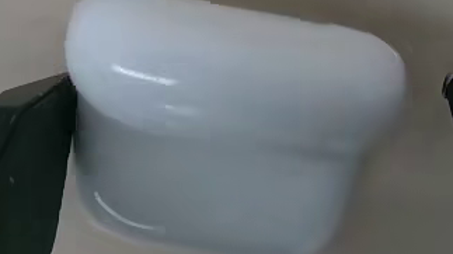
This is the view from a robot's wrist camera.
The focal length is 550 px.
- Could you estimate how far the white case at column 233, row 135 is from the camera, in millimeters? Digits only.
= 83
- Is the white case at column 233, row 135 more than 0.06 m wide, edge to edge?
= no
